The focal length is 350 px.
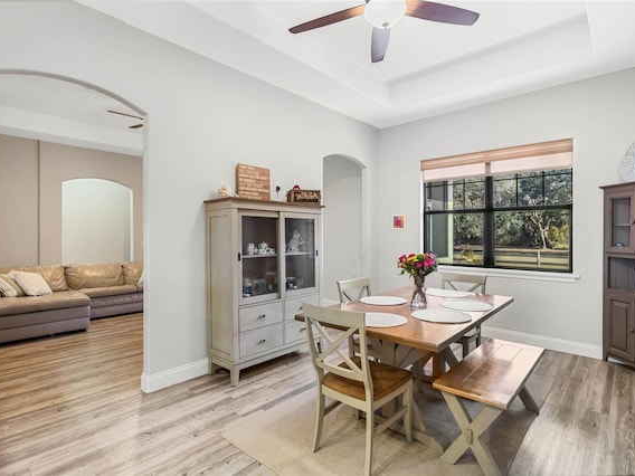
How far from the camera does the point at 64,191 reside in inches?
277

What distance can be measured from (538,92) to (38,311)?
644 centimetres

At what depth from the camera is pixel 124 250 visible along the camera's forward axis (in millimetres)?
7551

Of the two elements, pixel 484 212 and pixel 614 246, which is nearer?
pixel 614 246

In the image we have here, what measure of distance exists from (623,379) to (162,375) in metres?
3.96

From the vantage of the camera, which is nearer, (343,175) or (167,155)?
(167,155)

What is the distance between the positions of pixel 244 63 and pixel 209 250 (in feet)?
5.93

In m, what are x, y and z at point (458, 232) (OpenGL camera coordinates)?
(1.91, 0.07, -4.70)

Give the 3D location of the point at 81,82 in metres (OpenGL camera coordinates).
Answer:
(-1.70, 1.13, -2.62)

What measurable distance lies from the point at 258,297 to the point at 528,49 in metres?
3.58

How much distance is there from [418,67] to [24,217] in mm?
6149

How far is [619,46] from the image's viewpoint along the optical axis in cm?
295

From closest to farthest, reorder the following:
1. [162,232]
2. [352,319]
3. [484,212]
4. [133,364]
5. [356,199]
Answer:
[352,319] < [162,232] < [133,364] < [484,212] < [356,199]

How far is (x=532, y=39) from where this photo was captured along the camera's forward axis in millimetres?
3405

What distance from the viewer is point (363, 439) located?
2239mm

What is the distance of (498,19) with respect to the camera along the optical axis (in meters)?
3.13

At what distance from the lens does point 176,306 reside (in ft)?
10.2

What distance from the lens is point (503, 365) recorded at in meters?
2.22

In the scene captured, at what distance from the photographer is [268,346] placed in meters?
3.34

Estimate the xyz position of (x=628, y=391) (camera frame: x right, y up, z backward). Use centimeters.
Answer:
(251, -124, -277)

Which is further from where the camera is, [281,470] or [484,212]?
[484,212]

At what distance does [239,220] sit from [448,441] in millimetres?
2252

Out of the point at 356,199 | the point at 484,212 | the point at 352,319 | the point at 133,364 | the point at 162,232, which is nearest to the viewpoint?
the point at 352,319
